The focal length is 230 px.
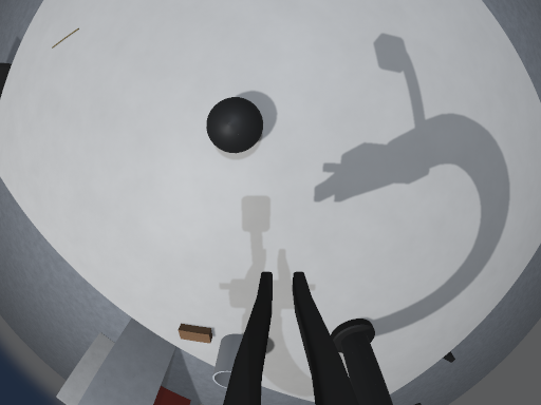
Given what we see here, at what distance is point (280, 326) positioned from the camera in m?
0.39

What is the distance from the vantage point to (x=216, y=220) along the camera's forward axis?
1.090 ft

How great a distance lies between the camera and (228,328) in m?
0.40

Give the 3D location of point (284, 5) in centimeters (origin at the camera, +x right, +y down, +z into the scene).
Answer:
(2.0, -27.0, 24.1)

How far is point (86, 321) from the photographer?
1.29m

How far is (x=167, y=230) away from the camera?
0.34 m

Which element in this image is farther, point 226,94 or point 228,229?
point 228,229

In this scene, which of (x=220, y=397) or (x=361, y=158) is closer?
(x=361, y=158)

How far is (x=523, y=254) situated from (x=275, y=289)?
680 millimetres

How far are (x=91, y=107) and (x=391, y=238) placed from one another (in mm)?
532

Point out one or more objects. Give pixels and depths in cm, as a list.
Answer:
- ball [235, 124]: 23.0 cm
- mug [226, 359]: 34.1 cm
- block [196, 333]: 38.0 cm

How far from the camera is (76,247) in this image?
0.36m

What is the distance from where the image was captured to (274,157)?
1.001ft

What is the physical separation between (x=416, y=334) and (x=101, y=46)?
848 millimetres

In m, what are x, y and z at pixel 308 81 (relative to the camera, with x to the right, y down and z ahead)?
(0.049, -0.157, 0.275)

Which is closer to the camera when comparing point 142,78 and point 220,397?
point 142,78

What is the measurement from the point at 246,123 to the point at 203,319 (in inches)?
13.94

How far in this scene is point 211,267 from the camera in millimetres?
355
